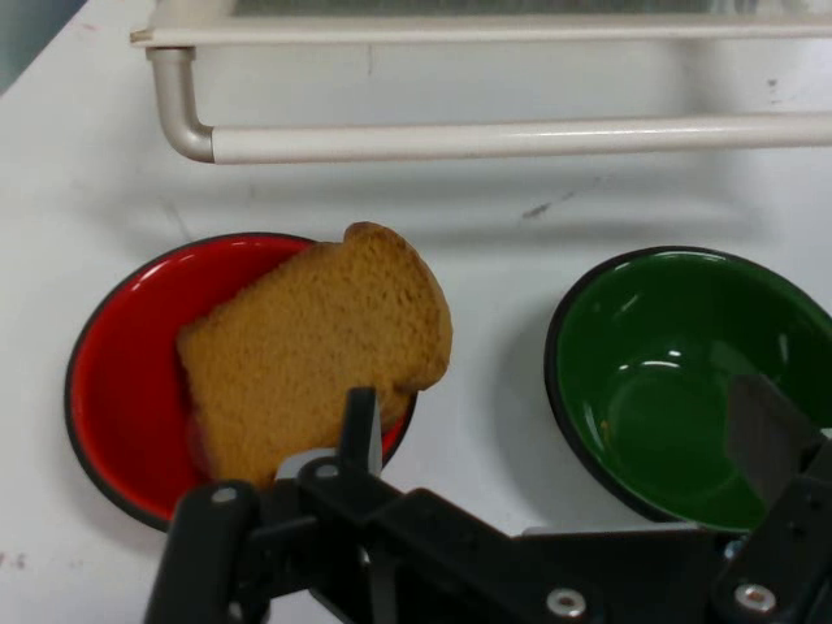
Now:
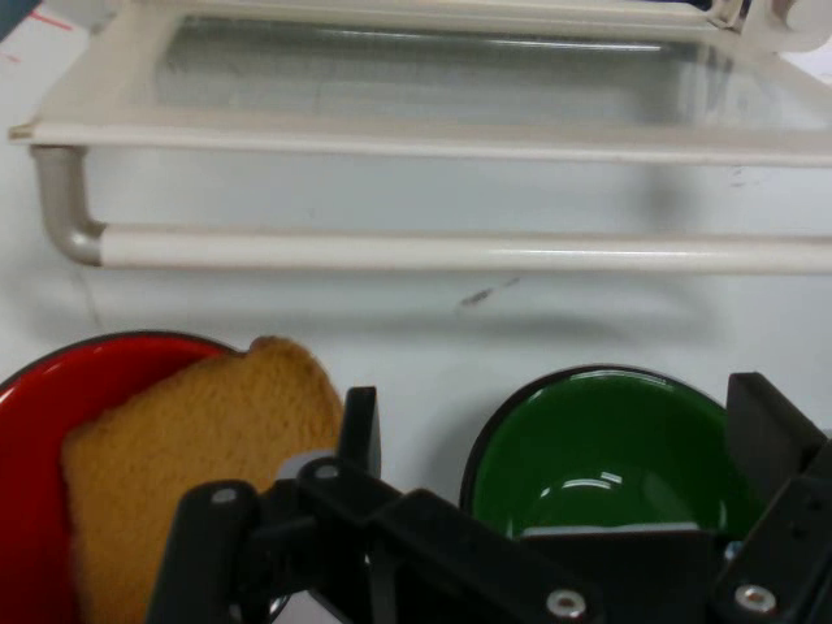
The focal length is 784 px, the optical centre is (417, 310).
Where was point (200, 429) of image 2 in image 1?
[305, 310]
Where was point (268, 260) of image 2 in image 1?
[359, 149]
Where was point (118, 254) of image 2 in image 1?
[229, 149]
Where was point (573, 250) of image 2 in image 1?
[634, 127]
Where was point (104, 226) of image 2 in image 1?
[212, 128]
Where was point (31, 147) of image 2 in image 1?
[148, 50]
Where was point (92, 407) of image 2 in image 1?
[203, 305]
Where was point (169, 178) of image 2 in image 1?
[244, 121]
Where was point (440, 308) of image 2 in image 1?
[501, 221]
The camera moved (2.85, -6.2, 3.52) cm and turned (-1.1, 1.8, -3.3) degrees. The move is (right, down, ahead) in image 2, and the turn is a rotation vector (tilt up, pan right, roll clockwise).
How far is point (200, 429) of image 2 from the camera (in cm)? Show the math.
In image 1: (305, 310)
Lens distortion: small
Without the rotation = (305, 310) rotated by (1.1, -1.8, 3.3) degrees = (280, 288)
Disparity in y = 288 - 429 = -141 px
Pixels from centre = 288 - 310 = -22 px
Depth = (focal length * move down - pixels from centre * move ahead) / disparity = (784 * (-6.2) - (-22) * 3.52) / (-141) = (-4860.8 - (-77.44)) / (-141) = -4783.36 / (-141) = 33.9 cm
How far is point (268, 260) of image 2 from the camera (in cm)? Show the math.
In image 1: (359, 149)
Lens distortion: small
Without the rotation = (359, 149) rotated by (1.1, -1.8, 3.3) degrees = (344, 129)
Disparity in y = 129 - 260 = -131 px
Pixels from centre = 129 - 310 = -181 px
Depth = (focal length * move down - pixels from centre * move ahead) / disparity = (784 * (-6.2) - (-181) * 3.52) / (-131) = (-4860.8 - (-637.12)) / (-131) = -4223.68 / (-131) = 32.2 cm
